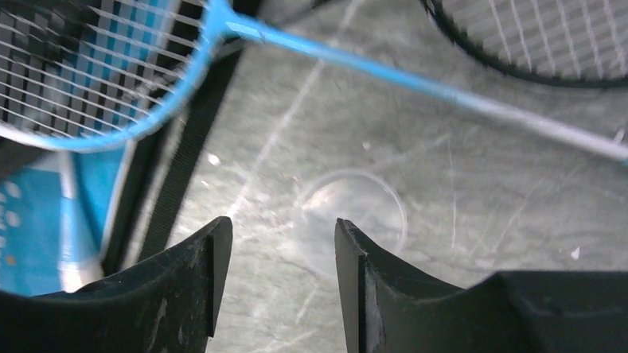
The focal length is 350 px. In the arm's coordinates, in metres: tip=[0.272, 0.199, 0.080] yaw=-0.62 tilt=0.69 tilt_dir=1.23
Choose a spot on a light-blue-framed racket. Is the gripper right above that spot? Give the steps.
Light-blue-framed racket: at (76, 133)
Going straight down, the gripper lands at: (313, 188)
Error right in the image ≈ -0.133 m
Error up in the image ≈ 0.037 m
Image right, in the arm's axes = (cos(yaw), sin(yaw)) = (cos(-0.62), sin(-0.62)) = (0.814, -0.581)
Image up, in the arm's axes = (-sin(yaw), cos(yaw)) = (0.581, 0.814)
Move = error right * image right + error up * image up = -0.133 * (0.814, -0.581) + 0.037 * (0.581, 0.814) = (-0.087, 0.107) m
New position = tip + move = (0.272, 0.199) + (-0.087, 0.107) = (0.185, 0.306) m
Length of the move = sqrt((-0.087)^2 + 0.107^2) = 0.138 m
Lined up (within 0.02 m)? 0.138 >= 0.02, so no
